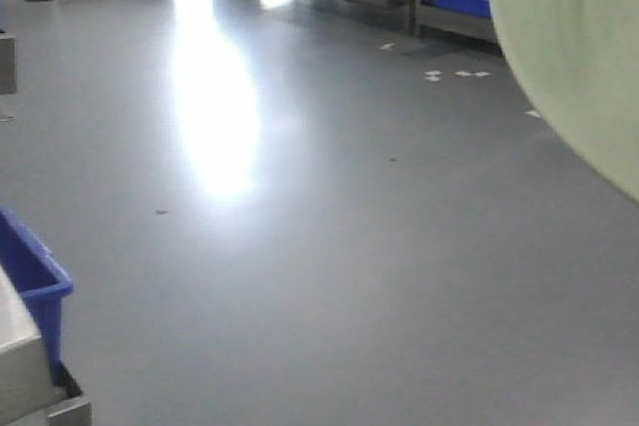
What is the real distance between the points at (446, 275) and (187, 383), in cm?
65.8
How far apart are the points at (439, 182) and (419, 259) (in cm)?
48.1
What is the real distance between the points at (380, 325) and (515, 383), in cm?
32.6
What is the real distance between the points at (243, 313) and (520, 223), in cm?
78.6
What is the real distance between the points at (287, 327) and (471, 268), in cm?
48.8
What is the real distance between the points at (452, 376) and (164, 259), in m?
0.85
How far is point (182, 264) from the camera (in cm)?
178.6
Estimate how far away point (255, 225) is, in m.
1.97
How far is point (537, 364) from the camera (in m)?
1.45
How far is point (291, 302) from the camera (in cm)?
164.5
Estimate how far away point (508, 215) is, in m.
1.96
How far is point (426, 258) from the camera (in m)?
1.82
